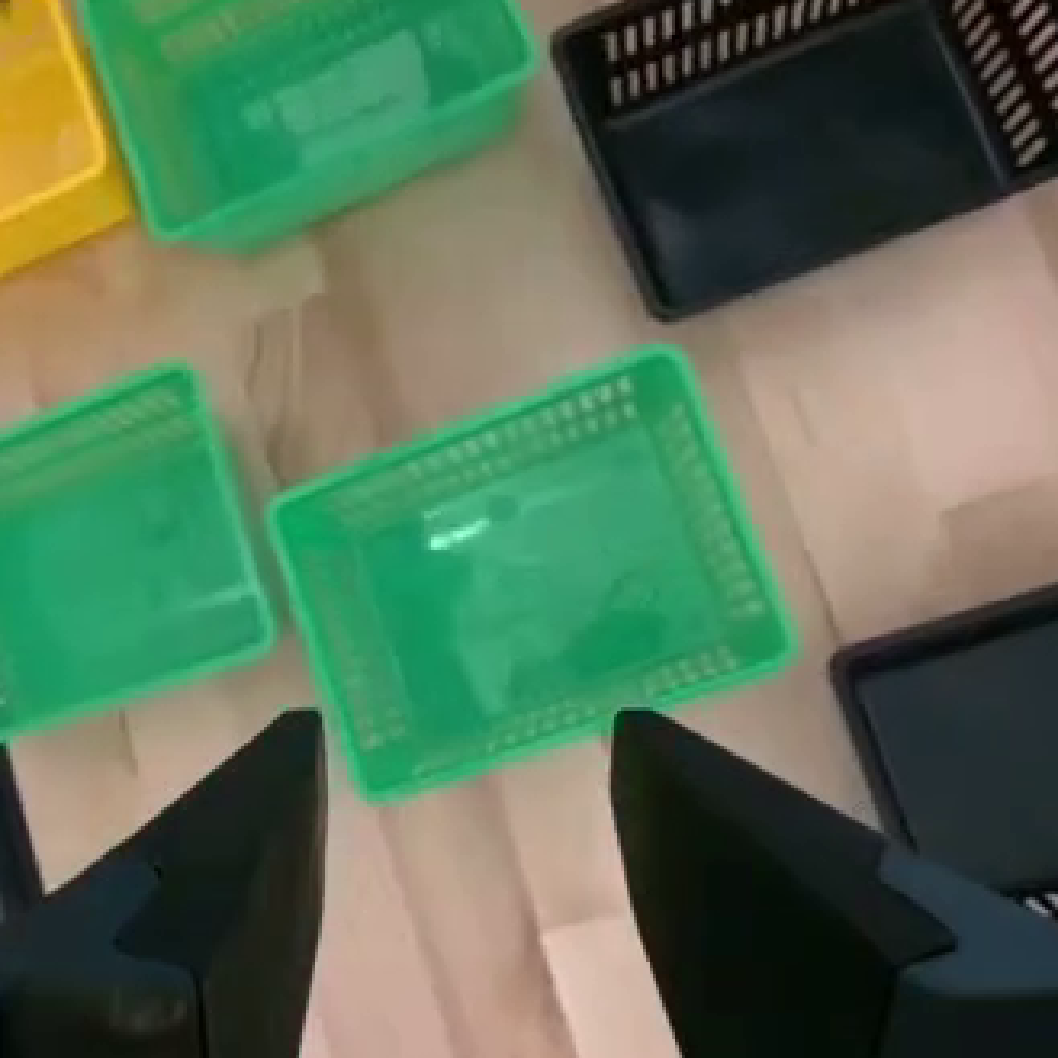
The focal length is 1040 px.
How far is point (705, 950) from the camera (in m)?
0.086
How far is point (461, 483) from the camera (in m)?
0.394
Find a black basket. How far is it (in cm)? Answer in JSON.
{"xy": [811, 114], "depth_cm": 39.0}
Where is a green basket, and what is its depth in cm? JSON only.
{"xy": [532, 580], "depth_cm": 39.9}
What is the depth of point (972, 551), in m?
0.367
